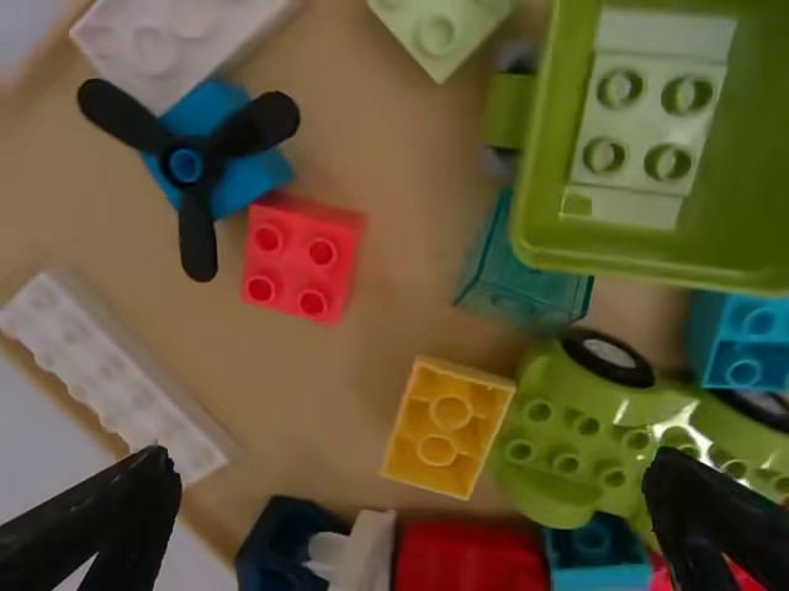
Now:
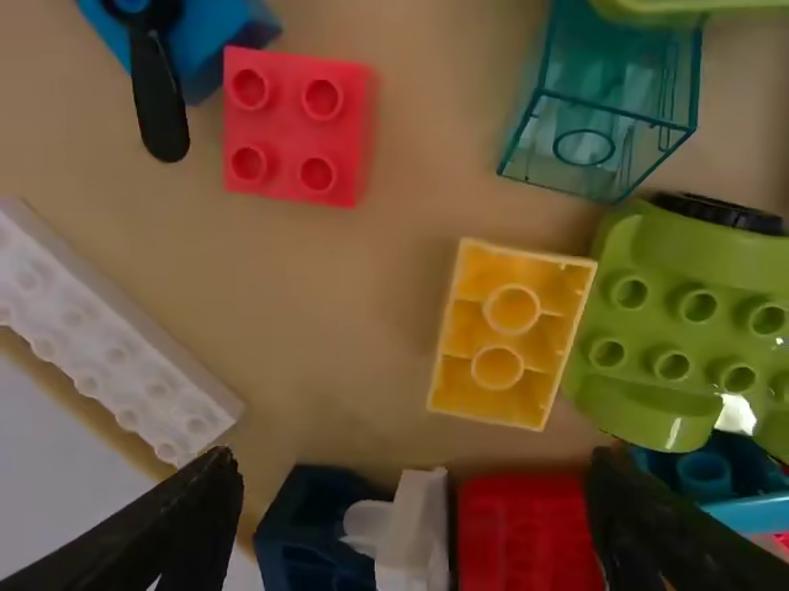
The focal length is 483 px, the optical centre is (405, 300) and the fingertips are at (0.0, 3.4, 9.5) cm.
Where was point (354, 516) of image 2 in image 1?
[317, 544]
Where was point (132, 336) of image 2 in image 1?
[152, 389]
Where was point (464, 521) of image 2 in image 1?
[405, 556]
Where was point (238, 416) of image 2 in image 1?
[232, 457]
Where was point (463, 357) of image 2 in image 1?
[411, 439]
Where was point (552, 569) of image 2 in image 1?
out of view
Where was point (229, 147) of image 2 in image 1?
[248, 275]
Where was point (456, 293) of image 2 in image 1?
[409, 395]
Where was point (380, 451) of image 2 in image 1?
[343, 492]
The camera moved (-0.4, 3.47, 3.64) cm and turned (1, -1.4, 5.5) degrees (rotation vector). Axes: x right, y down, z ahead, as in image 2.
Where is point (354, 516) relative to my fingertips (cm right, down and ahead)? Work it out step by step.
In image 1: (317, 544)
Lens distortion: small
Corrected for the turn = (317, 544) rotated by (-1, 1.4, -5.5) degrees = (353, 561)
Shift in y = 561 - 516 = 45 px
Pixels from centre = 561 - 300 = 261 px
Depth = (focal length · move down - pixels from centre · move ahead) / shift = (483 · 3.47 - 261 · 3.64) / 45 = (1676.01 - 950.04) / 45 = 725.97 / 45 = 16.1 cm
Right of the camera = (x - centre x) · depth / focal length = (354 - 405) · 16.1 / 483 = -1.7 cm
Down from the camera = (y - centre y) · depth / focal length = (516 - 300) · 16.1 / 483 = 7.2 cm
Offset = (right, down, depth) - fingertips = (-1.7, 7.2, 16.1) - (0.0, 3.4, 9.5) = (-1.7, 3.8, 6.6) cm
Between the fingers? no
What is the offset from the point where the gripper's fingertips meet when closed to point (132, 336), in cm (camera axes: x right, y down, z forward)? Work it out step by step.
In image 1: (152, 389)
Lens distortion: small
Corrected for the turn = (152, 389) rotated by (-1, 1.4, -5.5) degrees = (176, 420)
Shift in y = 420 - 336 = 84 px
Pixels from centre = 420 - 300 = 120 px
Depth = (focal length · move down - pixels from centre · move ahead) / shift = (483 · 3.47 - 120 · 3.64) / 84 = (1676.01 - 436.8) / 84 = 1239.21 / 84 = 14.8 cm
Right of the camera = (x - centre x) · depth / focal length = (132 - 405) · 14.8 / 483 = -8.4 cm
Down from the camera = (y - centre y) · depth / focal length = (336 - 300) · 14.8 / 483 = 1.1 cm
Offset = (right, down, depth) - fingertips = (-8.4, 1.1, 14.8) - (0.0, 3.4, 9.5) = (-8.4, -2.3, 5.3) cm
Between the fingers? no
